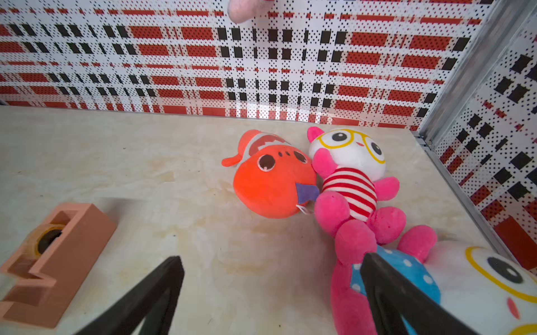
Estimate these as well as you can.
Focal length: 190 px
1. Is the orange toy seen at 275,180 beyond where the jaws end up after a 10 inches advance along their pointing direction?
nope
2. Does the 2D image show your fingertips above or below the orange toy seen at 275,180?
below
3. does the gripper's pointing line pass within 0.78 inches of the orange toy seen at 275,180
nope
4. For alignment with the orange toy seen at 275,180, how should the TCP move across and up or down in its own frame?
right by 0.2 inches; down by 1.3 inches
